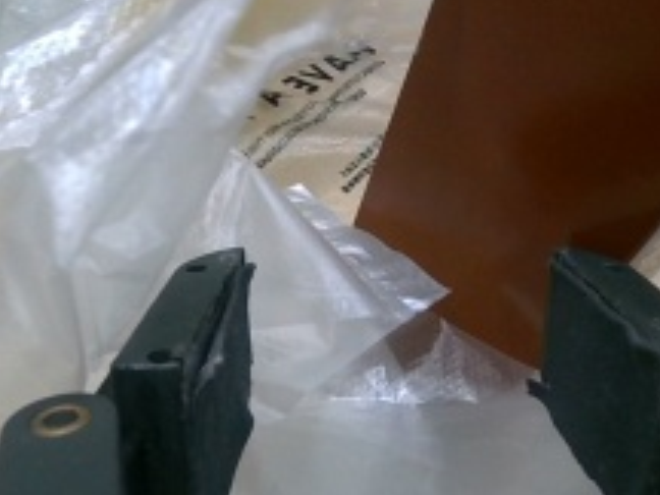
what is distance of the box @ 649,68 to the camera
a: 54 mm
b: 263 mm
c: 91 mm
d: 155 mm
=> c: 91 mm
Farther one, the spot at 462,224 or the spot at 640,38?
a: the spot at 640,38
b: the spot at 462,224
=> b: the spot at 462,224
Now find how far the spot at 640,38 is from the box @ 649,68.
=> 5 mm
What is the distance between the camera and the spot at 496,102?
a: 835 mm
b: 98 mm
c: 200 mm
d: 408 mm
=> b: 98 mm
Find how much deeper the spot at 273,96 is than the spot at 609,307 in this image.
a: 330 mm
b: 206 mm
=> b: 206 mm
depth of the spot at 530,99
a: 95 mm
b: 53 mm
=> a: 95 mm
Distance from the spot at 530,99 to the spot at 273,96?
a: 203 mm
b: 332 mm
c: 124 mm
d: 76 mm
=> a: 203 mm
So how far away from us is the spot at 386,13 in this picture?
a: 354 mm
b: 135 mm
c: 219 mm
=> a: 354 mm
